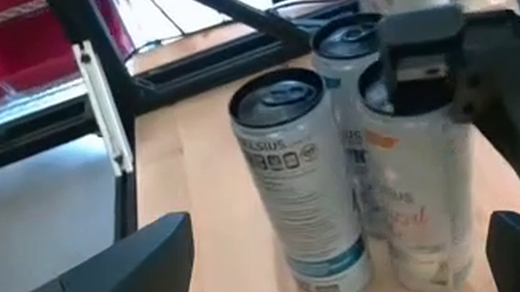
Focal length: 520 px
(1) Are my fingertips within 300 millimeters of the soda can located at [413, 138]?
Solution: Yes.
